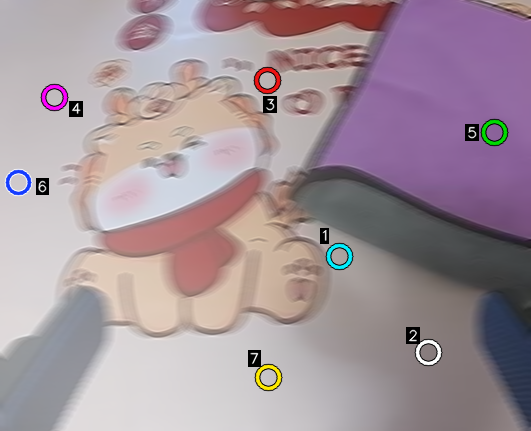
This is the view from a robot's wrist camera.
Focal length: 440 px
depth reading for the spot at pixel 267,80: 413 mm
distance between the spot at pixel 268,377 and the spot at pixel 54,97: 368 mm
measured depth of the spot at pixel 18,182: 394 mm
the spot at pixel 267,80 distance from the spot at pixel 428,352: 283 mm
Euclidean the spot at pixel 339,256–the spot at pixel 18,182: 314 mm
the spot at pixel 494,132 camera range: 353 mm
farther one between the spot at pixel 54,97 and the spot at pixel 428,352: the spot at pixel 54,97
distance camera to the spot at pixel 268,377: 292 mm
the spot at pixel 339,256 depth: 325 mm
